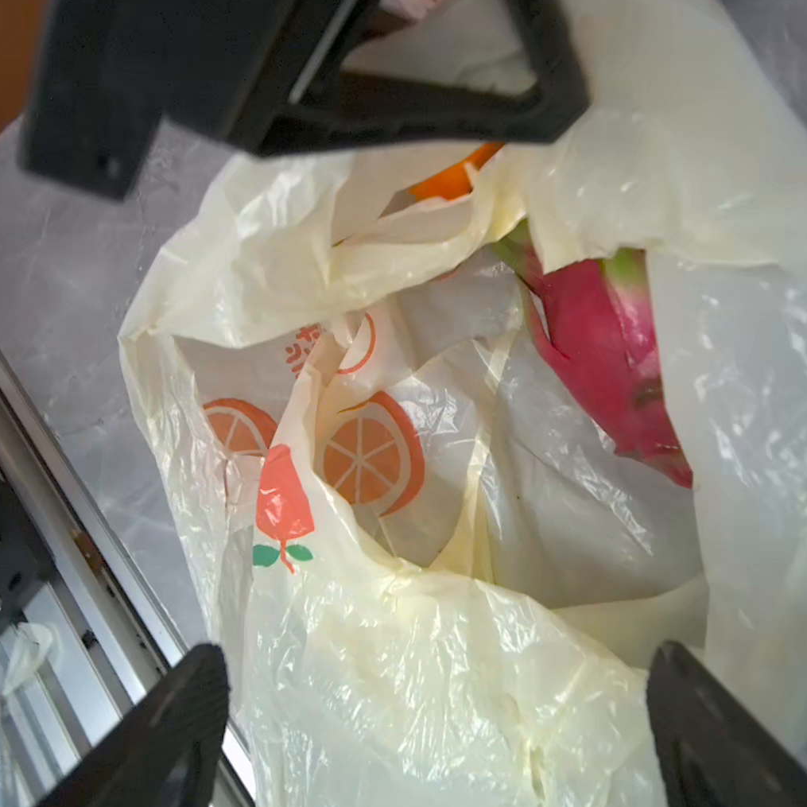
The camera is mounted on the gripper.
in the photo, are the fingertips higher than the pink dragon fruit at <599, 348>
no
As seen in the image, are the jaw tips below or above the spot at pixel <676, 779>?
above
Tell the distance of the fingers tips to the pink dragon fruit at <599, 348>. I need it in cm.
12.8
